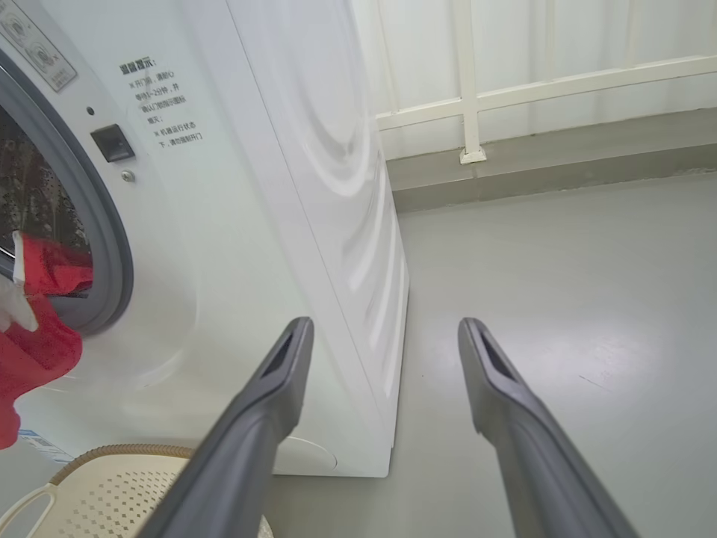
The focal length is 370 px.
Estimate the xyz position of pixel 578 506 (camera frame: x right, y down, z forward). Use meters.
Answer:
(0.035, 0.038, 0.054)

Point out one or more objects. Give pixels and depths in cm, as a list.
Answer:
- cream basket (113, 486): 48.8 cm
- pale railing (470, 97): 105.9 cm

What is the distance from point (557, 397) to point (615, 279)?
0.31 meters

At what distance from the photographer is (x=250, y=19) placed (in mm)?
253

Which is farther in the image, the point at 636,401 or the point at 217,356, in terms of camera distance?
the point at 636,401

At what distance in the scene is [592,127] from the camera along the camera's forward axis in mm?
1132

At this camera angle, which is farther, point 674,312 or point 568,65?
point 568,65

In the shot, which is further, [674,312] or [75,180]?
[674,312]

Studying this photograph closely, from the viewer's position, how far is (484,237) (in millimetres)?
915

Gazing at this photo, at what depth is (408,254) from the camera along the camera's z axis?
93.9cm

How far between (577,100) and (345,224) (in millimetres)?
1099

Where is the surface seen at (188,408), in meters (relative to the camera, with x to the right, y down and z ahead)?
(-0.196, 0.160, 0.416)

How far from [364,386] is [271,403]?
0.35 m

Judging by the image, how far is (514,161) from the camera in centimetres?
106.6

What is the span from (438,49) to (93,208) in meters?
1.06

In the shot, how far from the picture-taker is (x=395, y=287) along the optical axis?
651 millimetres

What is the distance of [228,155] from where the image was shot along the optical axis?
0.752 ft

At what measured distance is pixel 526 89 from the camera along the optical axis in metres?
1.04
